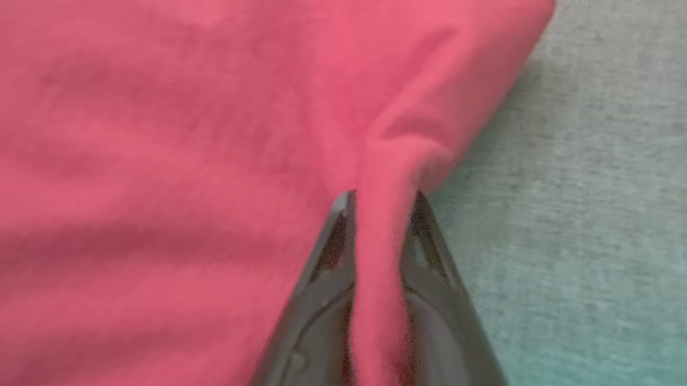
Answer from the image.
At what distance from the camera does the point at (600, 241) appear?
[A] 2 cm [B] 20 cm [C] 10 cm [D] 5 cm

C

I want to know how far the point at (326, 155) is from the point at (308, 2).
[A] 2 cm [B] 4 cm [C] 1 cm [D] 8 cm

B

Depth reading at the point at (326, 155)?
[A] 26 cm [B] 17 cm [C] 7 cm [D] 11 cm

D

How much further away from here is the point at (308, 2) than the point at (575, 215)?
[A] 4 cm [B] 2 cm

B

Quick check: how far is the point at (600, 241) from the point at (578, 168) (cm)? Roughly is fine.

2 cm

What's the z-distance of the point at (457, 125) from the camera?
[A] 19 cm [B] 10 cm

B

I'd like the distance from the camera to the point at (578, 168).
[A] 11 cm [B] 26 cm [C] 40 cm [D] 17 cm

A

